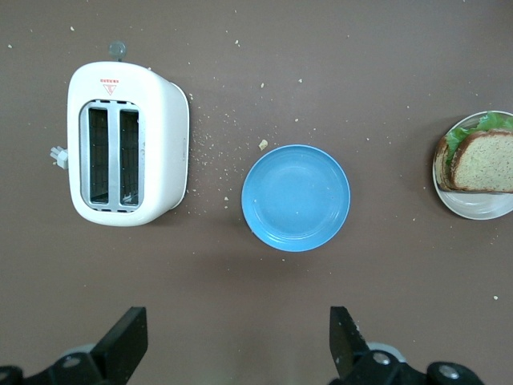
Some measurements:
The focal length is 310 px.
viewer distance to the blue plate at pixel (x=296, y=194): 23 inches
the blue plate left/right from fingers: right: 3 inches
